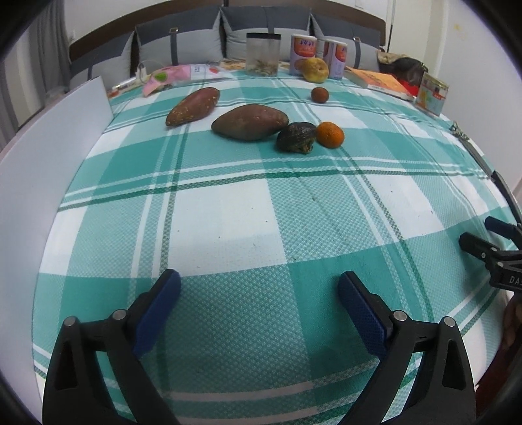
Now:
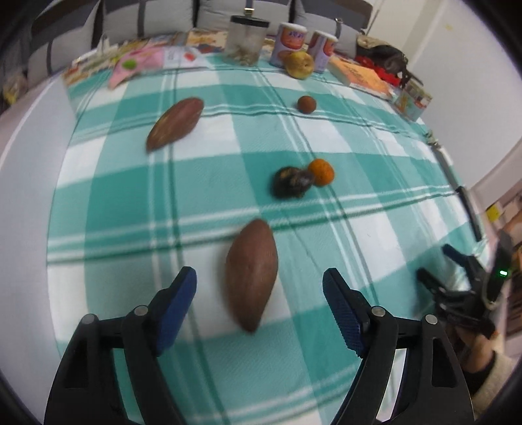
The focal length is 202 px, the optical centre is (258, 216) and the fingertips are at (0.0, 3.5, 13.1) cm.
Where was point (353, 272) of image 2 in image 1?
[376, 225]
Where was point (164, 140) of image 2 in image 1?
[182, 118]
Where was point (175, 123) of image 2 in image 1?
[192, 104]
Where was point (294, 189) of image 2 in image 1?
[292, 136]
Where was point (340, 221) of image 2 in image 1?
[354, 175]
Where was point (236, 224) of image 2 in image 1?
[235, 171]
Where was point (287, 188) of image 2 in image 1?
[286, 137]
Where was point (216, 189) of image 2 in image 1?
[222, 148]
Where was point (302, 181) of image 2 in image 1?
[302, 129]
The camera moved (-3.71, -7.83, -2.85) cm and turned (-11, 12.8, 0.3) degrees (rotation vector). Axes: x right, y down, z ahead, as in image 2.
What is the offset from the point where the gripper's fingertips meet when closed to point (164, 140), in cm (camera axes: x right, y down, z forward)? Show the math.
In image 1: (182, 118)
Lens distortion: too large to triangulate
Depth by eye ≈ 19.6 cm
Right of the camera ≈ -10.5 cm
Down from the camera ≈ -8.4 cm
From the fingertips = (right, down, depth) - fingertips = (-10.5, -8.4, 19.6) - (0.0, 3.5, 13.1) = (-10.5, -11.9, 6.5) cm
Is that point where the fingertips would close? no
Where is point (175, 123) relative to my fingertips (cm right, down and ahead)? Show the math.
In image 1: (192, 104)
Lens distortion: too large to triangulate
Depth by eye ≈ 19.5 cm
Right of the camera ≈ -9.3 cm
Down from the camera ≈ -10.4 cm
From the fingertips = (right, down, depth) - fingertips = (-9.3, -10.4, 19.5) - (0.0, 3.5, 13.1) = (-9.3, -13.9, 6.4) cm
Is that point where the fingertips would close? no
